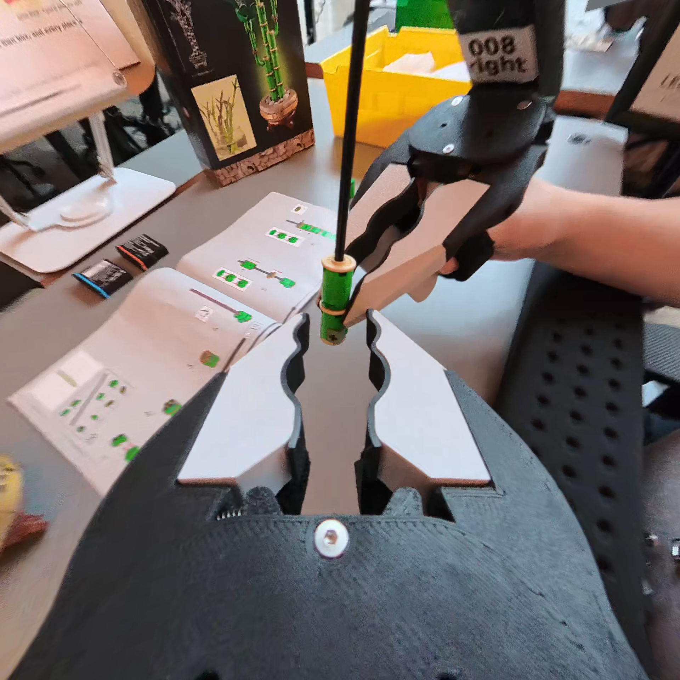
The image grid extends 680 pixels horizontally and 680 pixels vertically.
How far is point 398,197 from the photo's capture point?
0.167 m

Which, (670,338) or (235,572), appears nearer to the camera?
(235,572)

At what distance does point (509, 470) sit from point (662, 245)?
0.302 m

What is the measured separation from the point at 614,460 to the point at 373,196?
0.782 ft

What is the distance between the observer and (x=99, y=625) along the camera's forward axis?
0.135ft

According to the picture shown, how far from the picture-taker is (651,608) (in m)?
0.198

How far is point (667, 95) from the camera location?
1.306 ft

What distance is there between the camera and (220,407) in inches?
3.21

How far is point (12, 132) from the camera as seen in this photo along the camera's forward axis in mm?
277

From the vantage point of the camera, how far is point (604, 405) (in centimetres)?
21.4

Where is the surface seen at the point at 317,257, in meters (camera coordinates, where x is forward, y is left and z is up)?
(0.351, 0.027, 0.102)

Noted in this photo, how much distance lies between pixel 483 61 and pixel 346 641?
0.236m

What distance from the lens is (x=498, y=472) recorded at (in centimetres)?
6.4

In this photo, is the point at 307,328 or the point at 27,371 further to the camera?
the point at 27,371

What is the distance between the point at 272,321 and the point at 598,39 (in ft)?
3.354

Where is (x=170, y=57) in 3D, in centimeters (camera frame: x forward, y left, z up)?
(32.8, 19.5, 32.5)

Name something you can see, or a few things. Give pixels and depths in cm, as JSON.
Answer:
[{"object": "paper stand", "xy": [73, 209], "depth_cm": 41.7}, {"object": "black rod", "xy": [347, 129], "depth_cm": 10.1}, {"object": "open instruction booklet", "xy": [154, 349], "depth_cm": 28.4}]

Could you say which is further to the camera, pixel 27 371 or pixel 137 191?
pixel 137 191
